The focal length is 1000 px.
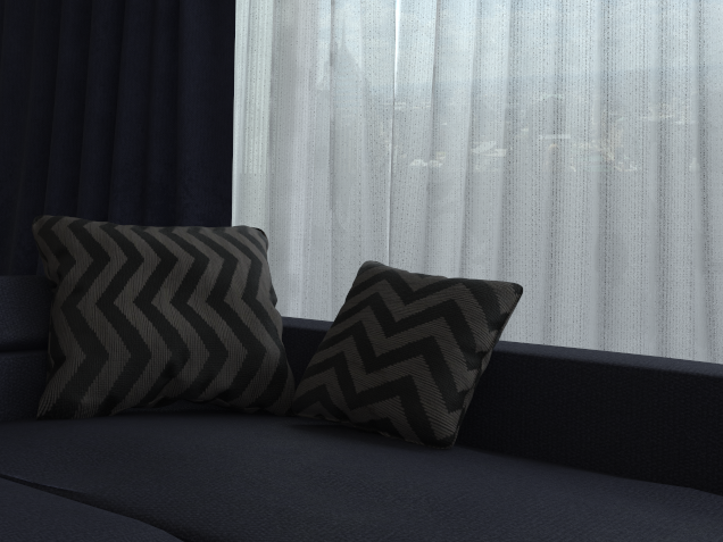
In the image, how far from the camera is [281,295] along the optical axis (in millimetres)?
3262

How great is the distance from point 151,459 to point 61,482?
0.16 m

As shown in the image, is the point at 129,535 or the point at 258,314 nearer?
the point at 129,535

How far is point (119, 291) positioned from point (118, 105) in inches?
59.6

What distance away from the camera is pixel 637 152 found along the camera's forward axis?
264 centimetres

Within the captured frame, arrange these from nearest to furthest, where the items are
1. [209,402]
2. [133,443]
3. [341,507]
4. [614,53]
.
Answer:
[341,507]
[133,443]
[209,402]
[614,53]

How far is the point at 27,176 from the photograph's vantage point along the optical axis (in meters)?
3.86

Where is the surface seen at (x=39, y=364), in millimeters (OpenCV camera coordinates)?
(-703, 204, 2181)

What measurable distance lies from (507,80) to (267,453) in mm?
1427

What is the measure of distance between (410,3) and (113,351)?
4.77 ft

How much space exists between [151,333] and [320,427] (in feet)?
1.34

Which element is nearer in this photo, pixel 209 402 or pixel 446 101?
pixel 209 402

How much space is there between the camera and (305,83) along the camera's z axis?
3249 millimetres

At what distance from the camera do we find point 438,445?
1967 millimetres

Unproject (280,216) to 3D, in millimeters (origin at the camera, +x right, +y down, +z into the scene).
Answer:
(-263, -176, 3243)

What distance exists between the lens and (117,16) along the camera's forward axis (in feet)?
11.9

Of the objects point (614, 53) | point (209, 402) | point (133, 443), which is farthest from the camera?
point (614, 53)

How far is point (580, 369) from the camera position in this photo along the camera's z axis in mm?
2020

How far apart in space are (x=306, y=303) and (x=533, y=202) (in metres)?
0.81

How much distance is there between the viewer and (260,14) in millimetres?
3317

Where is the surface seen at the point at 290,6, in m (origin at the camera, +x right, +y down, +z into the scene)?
(-0.23, -0.87, 3.22)

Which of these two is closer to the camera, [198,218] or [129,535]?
[129,535]

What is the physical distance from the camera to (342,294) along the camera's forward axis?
122 inches
